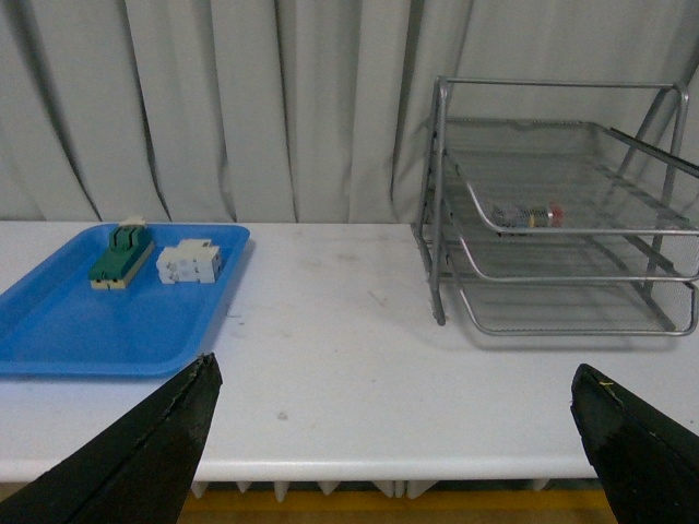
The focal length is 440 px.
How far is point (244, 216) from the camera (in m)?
0.761
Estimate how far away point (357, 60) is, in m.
0.617
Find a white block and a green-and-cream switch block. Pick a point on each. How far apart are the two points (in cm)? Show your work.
White block: at (188, 263), depth ≈ 59.1 cm
Green-and-cream switch block: at (121, 257), depth ≈ 60.8 cm
Gap in the image plane ≈ 10.1 cm
Depth gap = 60.8 − 59.1 = 1.7 cm
Distance = √(gap in the image plane² + depth gap²) = √(10.1² + 1.7²) = 10.2 cm
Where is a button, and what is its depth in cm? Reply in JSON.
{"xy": [537, 216], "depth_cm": 50.7}
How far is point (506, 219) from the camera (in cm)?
42.3
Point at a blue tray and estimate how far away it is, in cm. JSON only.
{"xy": [76, 329], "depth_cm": 52.5}
